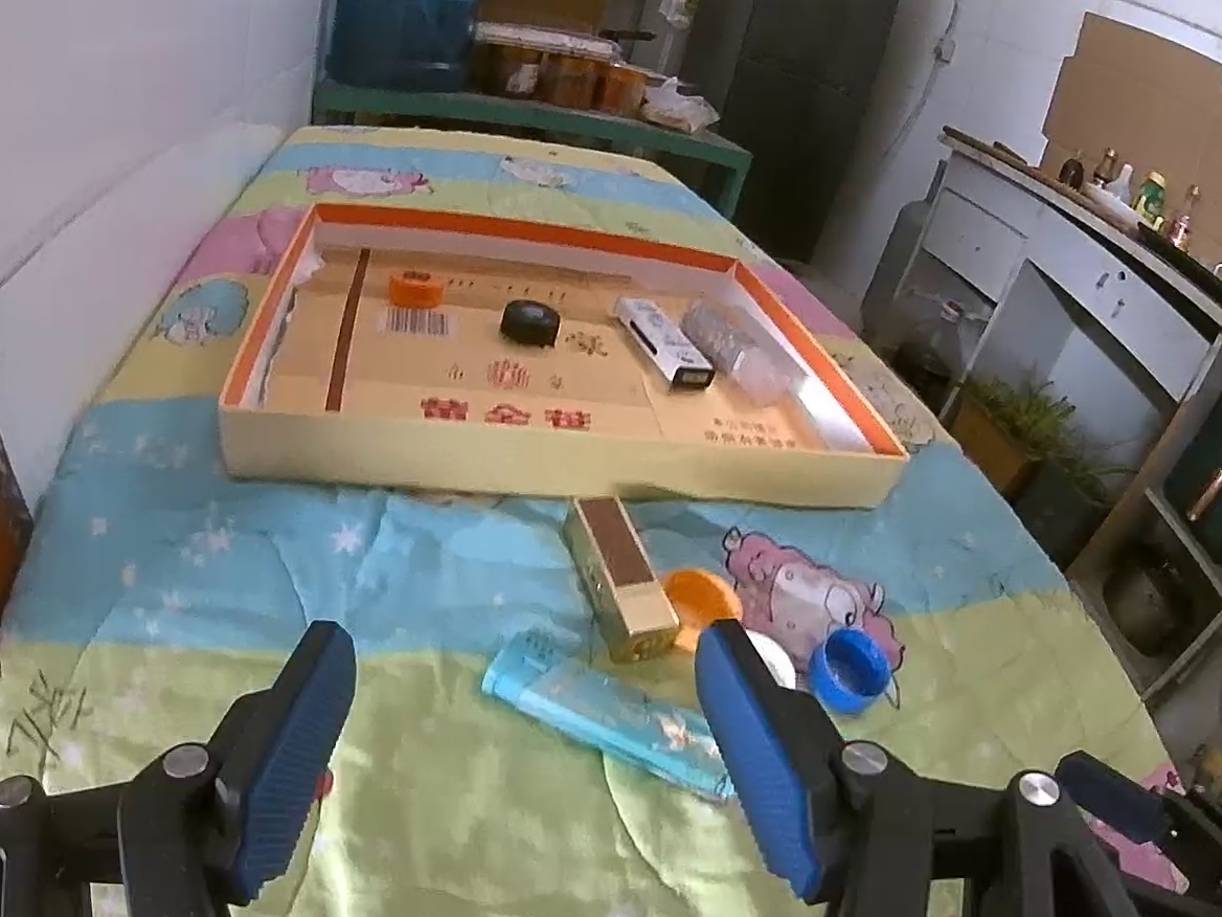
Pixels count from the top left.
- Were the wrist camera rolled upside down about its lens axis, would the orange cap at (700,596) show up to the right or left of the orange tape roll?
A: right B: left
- B
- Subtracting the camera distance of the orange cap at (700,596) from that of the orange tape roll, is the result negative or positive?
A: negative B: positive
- B
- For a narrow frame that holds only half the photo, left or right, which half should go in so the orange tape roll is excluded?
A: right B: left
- A
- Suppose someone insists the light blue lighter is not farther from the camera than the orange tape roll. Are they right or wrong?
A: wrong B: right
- B
